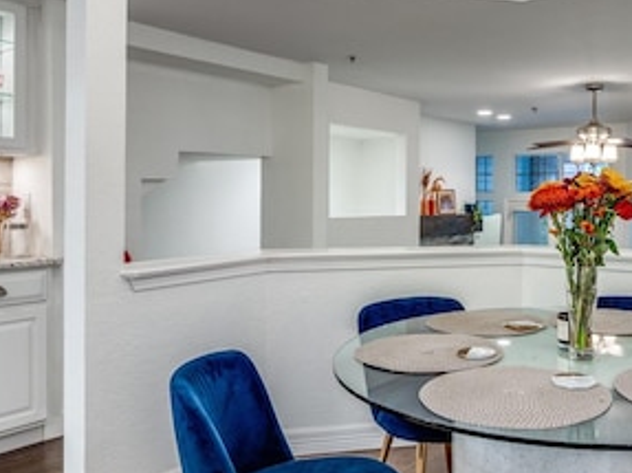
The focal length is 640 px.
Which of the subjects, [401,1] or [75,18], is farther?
[401,1]

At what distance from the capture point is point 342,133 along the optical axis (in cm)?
676

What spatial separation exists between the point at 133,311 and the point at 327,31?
231 centimetres

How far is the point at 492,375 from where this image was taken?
62.6 inches

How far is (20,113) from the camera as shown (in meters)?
3.69

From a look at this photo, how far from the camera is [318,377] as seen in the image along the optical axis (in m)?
3.18

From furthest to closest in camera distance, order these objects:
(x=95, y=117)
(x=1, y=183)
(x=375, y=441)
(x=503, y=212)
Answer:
(x=503, y=212)
(x=1, y=183)
(x=375, y=441)
(x=95, y=117)

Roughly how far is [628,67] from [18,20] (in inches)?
160

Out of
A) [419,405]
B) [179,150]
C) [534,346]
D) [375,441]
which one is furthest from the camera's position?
[179,150]

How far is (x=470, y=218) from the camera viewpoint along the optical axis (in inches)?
321

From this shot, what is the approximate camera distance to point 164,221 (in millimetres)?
6198

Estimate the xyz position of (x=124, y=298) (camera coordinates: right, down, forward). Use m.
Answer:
(-0.68, 0.23, 2.68)

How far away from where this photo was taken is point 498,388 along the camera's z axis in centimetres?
148

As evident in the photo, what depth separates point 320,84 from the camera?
5.25m

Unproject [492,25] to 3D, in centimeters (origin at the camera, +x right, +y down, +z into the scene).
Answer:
(109, -131, 377)

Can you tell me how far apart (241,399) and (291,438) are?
1337mm

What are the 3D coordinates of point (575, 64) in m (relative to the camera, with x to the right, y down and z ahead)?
(2.04, -1.36, 4.68)

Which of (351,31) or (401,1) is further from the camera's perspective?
(351,31)

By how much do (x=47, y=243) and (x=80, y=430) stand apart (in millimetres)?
1350

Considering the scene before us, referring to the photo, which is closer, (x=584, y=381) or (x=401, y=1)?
(x=584, y=381)

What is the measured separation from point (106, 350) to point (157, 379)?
0.26m

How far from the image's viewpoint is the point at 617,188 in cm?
162

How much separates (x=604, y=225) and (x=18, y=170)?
10.7 ft
